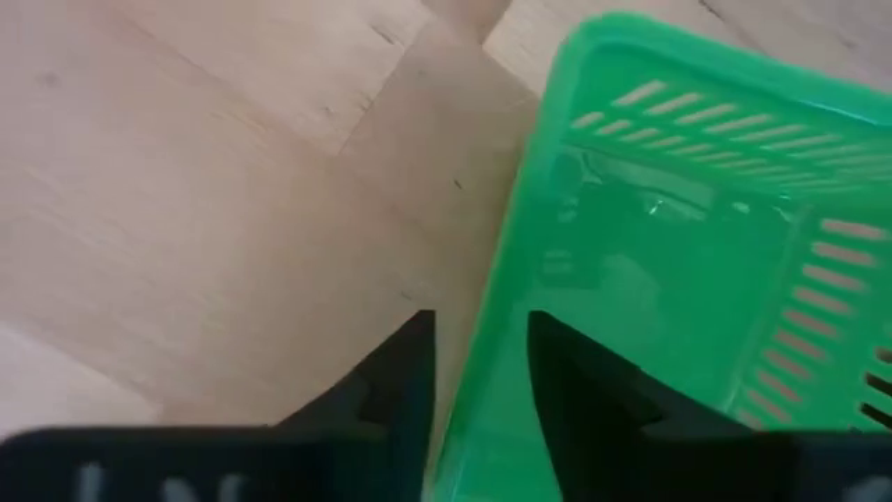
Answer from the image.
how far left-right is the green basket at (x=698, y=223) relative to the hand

I'd say 7.0 centimetres right.

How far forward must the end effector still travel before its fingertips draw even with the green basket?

Roughly 4.2 centimetres ahead of the tips.

